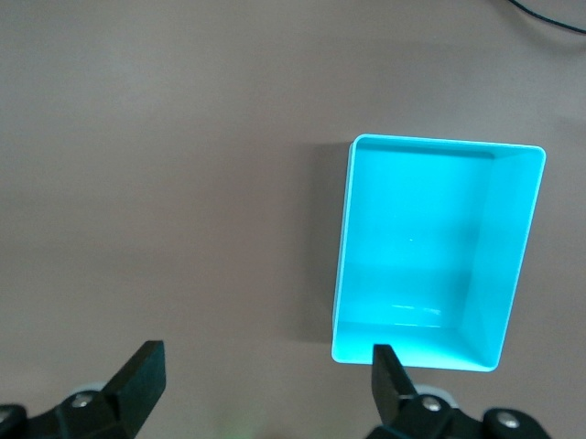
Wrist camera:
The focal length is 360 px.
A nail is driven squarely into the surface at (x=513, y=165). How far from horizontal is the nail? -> about 2°
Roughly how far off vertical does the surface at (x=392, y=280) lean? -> about 90°
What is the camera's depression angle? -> about 77°
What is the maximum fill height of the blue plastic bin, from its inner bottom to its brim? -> about 95 millimeters
